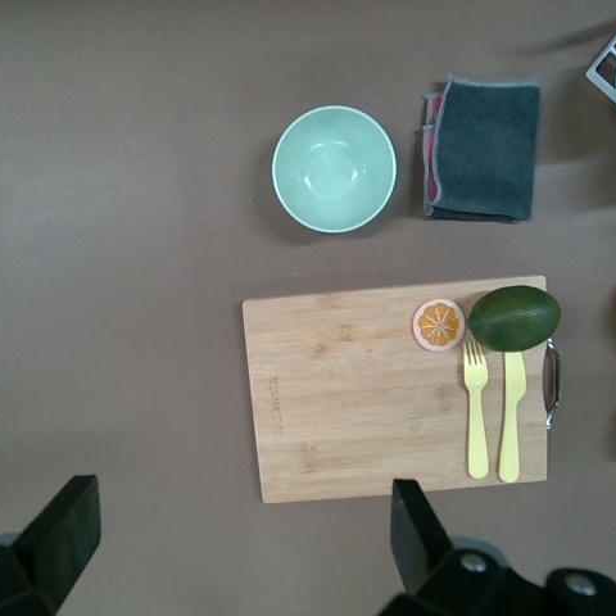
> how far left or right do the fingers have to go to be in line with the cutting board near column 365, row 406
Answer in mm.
106mm right.
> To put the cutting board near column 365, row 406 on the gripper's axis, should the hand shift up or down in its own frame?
Down.
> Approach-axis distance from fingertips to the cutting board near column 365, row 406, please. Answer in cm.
38.4cm.
